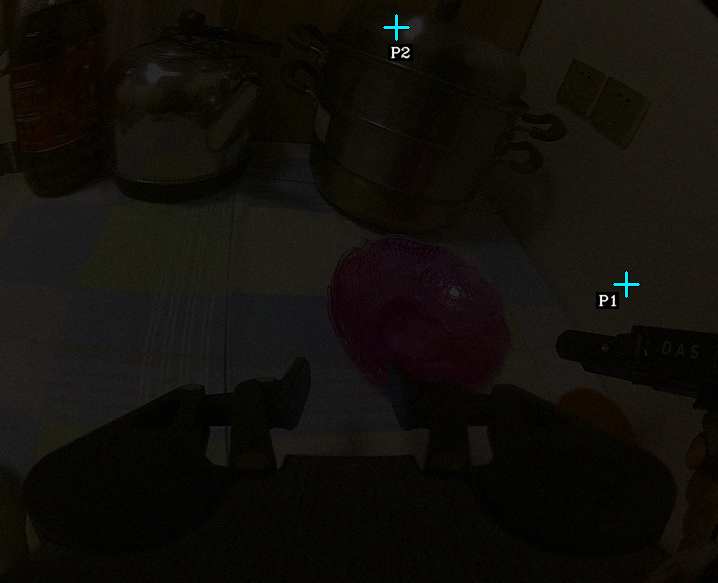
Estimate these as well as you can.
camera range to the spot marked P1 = 13.3 in
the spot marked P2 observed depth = 10.8 in
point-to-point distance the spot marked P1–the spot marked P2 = 16.7 in
